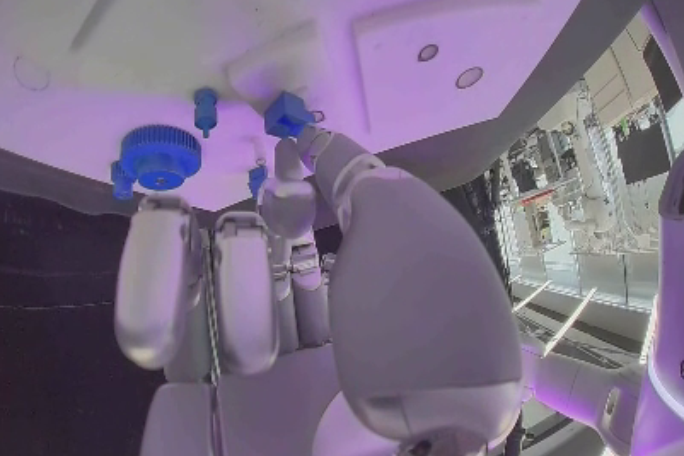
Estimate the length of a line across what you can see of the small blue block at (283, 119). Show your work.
Physical size ≈ 2.6 cm
Edges: (268, 134), (304, 102)
Size in the image = √((304 - 268)² + (134 - 102)²) = 48 px
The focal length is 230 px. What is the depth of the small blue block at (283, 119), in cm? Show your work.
Depth = focal length · physical size / size in the image = 230 · 2.6 / 48 = 12.5 cm
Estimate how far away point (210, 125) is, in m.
0.116
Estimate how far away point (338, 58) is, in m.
0.117
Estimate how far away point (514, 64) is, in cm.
12.9
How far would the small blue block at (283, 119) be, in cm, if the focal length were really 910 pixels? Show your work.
Depth = focal length · physical size / size in the image = 910 · 2.6 / 48 = 49.3 cm
